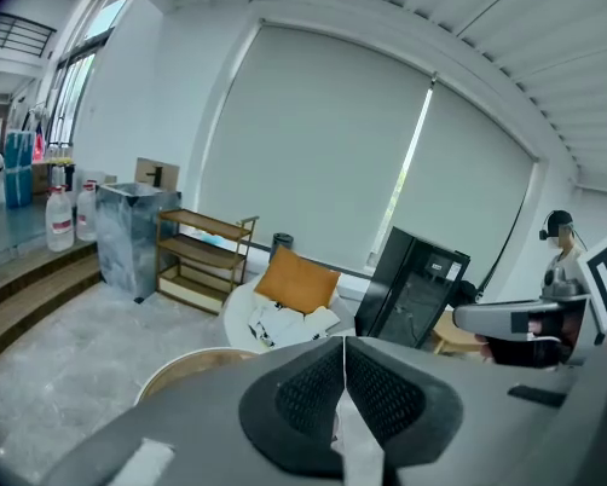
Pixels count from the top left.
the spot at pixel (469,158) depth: 125.5 cm.
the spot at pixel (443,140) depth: 126.1 cm.
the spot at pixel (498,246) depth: 143.9 cm.
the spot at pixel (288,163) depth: 151.0 cm.
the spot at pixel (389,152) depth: 137.6 cm.
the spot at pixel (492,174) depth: 124.2 cm.
